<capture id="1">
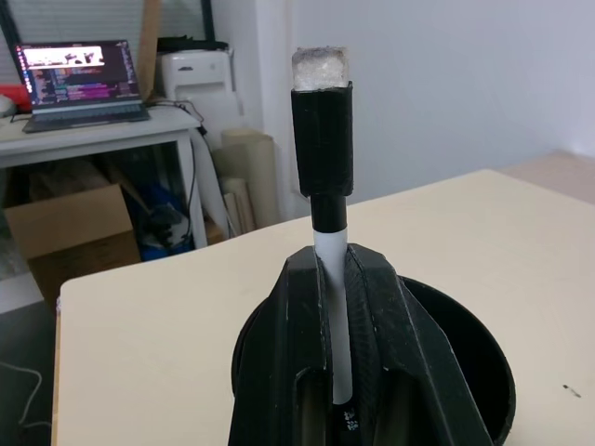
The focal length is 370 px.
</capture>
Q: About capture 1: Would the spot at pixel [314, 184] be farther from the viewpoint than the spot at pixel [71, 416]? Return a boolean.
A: False
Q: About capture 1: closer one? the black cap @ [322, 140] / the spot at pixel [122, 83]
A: The black cap @ [322, 140].
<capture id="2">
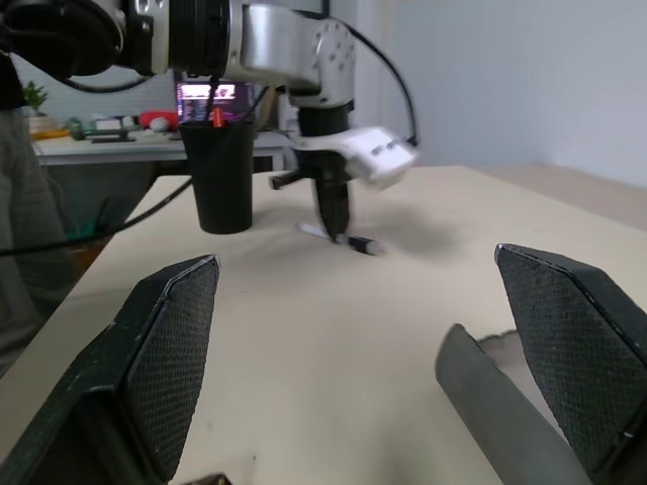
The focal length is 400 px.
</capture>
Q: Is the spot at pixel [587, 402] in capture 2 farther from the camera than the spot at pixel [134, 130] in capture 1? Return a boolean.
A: False
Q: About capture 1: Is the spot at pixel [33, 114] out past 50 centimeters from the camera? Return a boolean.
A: True
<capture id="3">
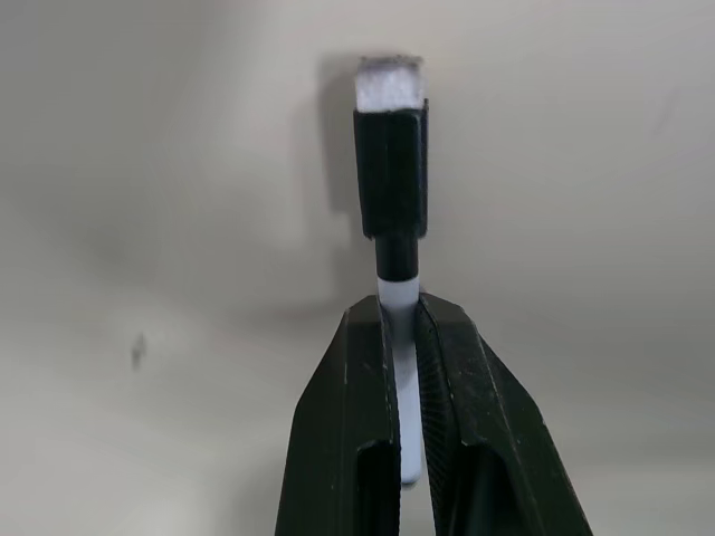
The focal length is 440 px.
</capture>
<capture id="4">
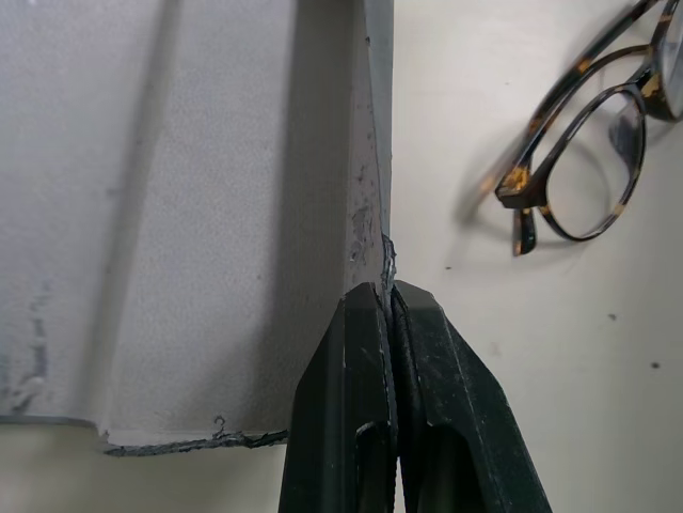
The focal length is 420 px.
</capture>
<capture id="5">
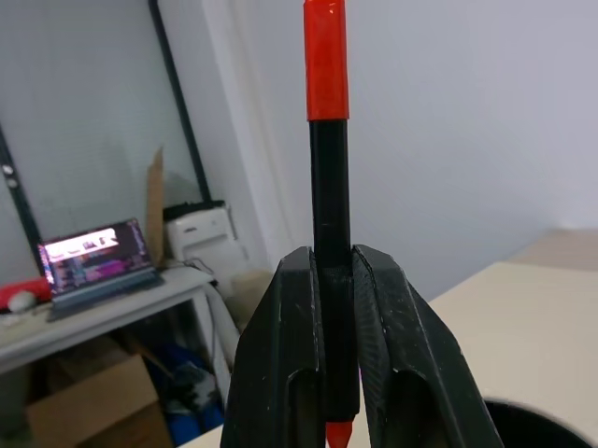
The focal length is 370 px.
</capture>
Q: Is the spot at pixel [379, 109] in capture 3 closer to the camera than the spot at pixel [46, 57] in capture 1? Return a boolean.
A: True
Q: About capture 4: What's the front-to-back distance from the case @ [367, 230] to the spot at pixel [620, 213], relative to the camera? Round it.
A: About 5 centimeters.
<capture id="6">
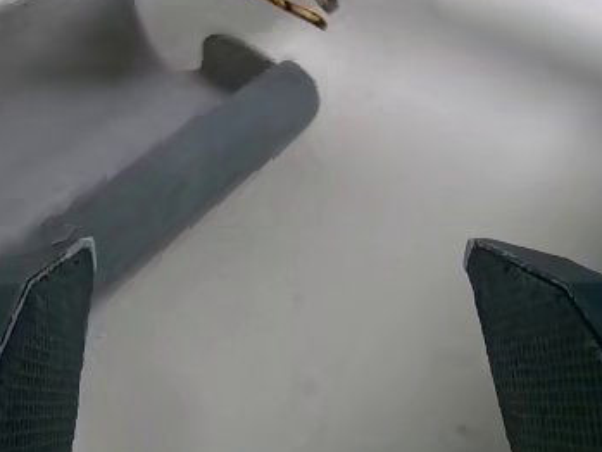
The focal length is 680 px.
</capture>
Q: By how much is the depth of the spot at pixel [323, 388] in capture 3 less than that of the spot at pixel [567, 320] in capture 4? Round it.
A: 7 centimeters.
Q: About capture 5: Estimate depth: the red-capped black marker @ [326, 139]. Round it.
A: About 9 centimeters.
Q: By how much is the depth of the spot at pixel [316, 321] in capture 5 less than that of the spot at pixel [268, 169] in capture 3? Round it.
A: 2 centimeters.
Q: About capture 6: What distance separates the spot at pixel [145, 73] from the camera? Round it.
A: About 28 centimeters.
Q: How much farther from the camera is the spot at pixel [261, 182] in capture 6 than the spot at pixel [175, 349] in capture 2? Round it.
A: 18 centimeters.
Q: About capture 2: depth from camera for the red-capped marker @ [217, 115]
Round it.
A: About 45 centimeters.
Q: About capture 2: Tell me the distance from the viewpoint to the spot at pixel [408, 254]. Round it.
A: About 38 centimeters.
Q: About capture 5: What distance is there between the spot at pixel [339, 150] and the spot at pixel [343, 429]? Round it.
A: About 7 centimeters.
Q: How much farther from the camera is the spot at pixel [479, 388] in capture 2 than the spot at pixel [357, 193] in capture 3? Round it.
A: 10 centimeters.
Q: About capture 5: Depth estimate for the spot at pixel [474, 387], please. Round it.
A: About 6 centimeters.
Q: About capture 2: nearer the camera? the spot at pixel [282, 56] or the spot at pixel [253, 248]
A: The spot at pixel [282, 56].
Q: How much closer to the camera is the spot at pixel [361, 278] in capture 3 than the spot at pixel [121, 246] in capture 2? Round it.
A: 31 centimeters.
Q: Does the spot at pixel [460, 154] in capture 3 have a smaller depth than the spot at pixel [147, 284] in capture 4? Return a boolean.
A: True
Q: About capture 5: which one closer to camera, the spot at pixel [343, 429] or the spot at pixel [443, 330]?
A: The spot at pixel [443, 330].
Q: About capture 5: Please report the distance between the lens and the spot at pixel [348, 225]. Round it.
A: About 9 centimeters.
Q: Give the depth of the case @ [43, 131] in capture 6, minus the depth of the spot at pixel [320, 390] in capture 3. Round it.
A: 18 centimeters.
